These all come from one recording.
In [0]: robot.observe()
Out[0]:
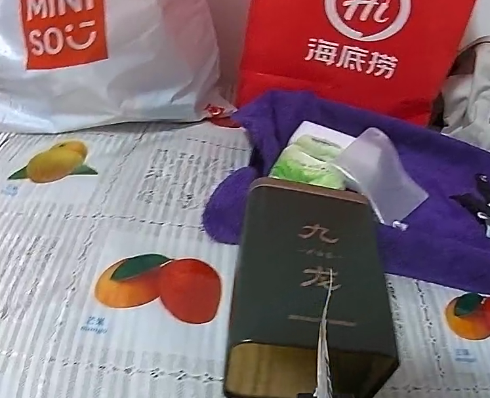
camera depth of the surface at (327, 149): 13.5 inches
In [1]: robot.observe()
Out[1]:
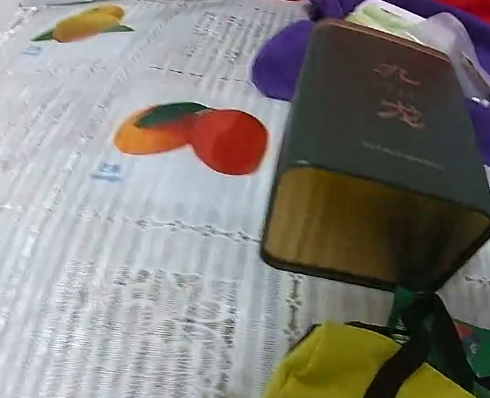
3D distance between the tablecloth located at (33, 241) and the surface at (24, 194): 1.3 inches
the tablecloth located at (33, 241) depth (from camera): 6.6 inches
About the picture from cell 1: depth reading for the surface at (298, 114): 5.6 inches
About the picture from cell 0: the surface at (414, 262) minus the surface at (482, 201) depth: -3.2 inches
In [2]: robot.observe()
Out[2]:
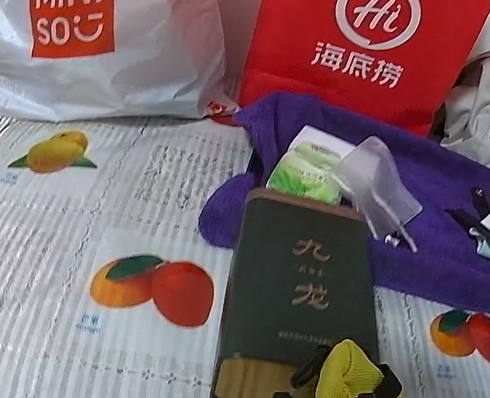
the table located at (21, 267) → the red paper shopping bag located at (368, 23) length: 14.9 inches
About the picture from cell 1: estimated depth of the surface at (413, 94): 6.1 inches
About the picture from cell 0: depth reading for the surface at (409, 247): 10.7 inches
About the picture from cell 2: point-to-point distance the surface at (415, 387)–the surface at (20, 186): 13.8 inches
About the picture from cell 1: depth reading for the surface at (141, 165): 7.9 inches
